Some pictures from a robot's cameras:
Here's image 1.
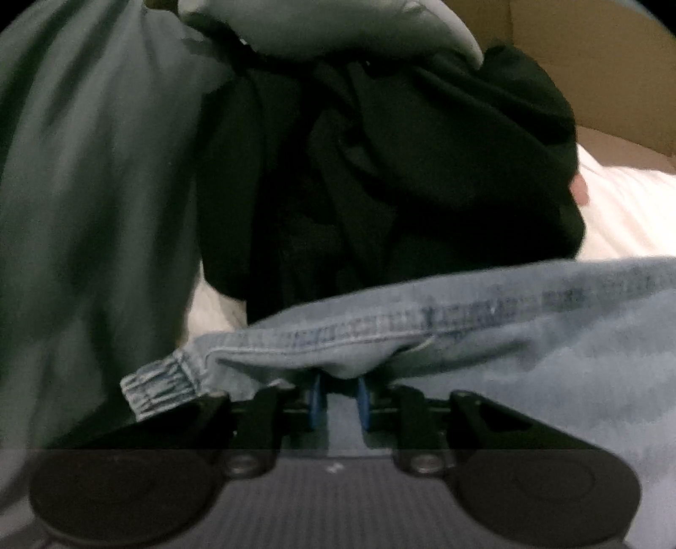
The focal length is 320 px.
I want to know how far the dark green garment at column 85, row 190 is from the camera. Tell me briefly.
Approximately 4.4 inches.
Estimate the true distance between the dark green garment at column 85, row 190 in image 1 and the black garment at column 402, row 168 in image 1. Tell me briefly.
Close to 6.2 inches.
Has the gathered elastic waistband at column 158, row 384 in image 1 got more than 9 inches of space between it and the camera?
nope
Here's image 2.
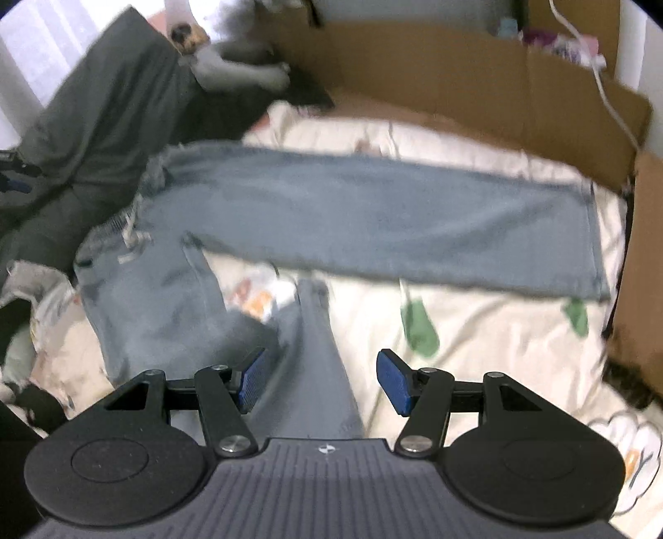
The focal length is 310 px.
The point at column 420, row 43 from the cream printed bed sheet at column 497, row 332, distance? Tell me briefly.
About 22.2 inches.
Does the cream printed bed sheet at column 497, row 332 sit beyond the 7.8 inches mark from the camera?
yep
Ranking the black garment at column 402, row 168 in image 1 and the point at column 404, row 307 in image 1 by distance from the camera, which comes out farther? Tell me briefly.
The black garment at column 402, row 168 in image 1.
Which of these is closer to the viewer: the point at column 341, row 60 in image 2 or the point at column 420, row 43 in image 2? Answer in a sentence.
The point at column 420, row 43 in image 2 is in front.
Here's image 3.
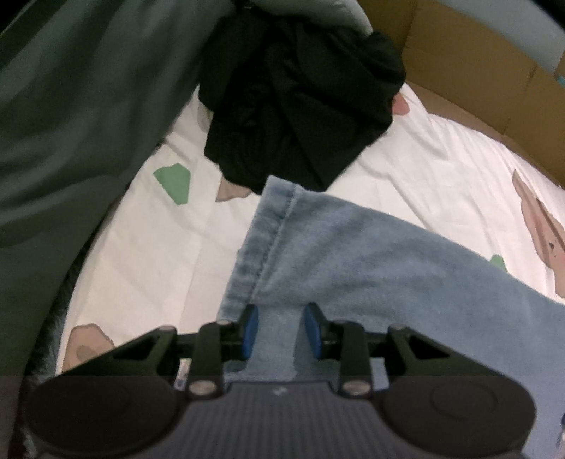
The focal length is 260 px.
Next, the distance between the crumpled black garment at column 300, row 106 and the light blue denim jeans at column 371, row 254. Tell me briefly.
Straight line: 6.7 inches.
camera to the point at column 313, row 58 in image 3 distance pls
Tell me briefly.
Around 8.9 inches.
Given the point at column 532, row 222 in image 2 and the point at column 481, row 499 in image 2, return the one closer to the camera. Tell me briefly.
The point at column 481, row 499 in image 2.
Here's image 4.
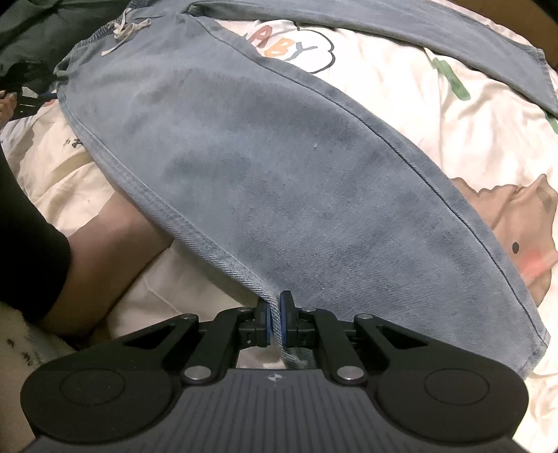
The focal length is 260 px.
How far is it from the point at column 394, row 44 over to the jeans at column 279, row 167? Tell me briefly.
Somewhere around 10.5 inches.
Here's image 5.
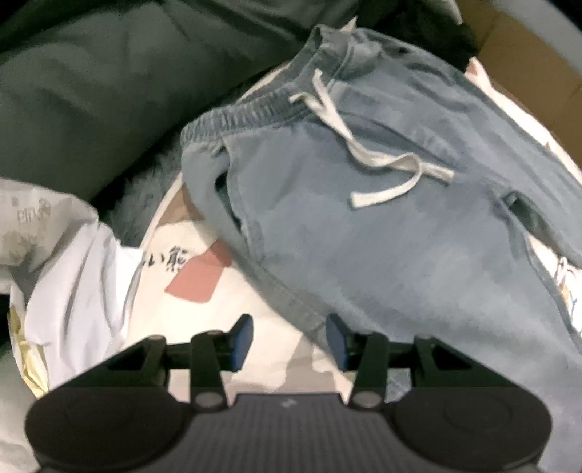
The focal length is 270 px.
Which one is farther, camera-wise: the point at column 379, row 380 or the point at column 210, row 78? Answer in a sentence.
I'd go with the point at column 210, row 78.
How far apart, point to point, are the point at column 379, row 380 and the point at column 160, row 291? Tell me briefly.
Roughly 7.5 inches.
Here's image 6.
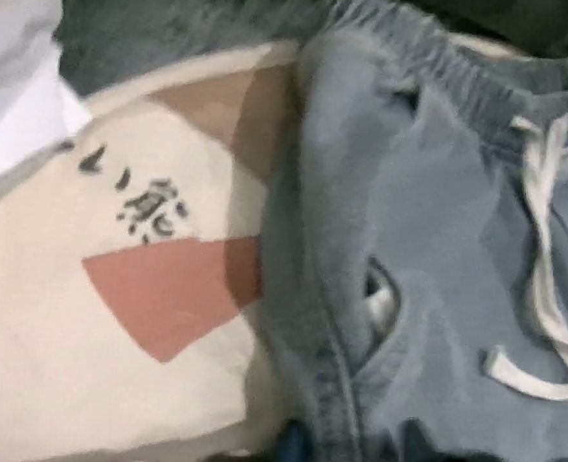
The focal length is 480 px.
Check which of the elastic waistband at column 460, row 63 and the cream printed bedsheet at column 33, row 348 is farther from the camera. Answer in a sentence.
That's the elastic waistband.
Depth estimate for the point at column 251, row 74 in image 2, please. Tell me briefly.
Depth: 23.9 inches.
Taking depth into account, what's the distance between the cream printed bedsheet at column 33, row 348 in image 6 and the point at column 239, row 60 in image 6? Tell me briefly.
About 5.6 inches, straight-line.
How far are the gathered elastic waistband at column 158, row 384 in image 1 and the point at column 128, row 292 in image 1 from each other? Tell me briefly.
2.1 inches
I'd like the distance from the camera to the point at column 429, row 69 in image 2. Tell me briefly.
19.9 inches.
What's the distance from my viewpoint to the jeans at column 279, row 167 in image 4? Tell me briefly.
Around 7.9 inches.
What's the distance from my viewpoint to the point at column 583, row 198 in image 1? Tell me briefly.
6.2 inches, roughly.
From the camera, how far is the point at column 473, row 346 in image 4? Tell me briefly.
5.8 inches.
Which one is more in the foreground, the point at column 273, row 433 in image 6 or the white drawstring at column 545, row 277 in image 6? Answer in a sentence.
The point at column 273, row 433 in image 6 is closer.
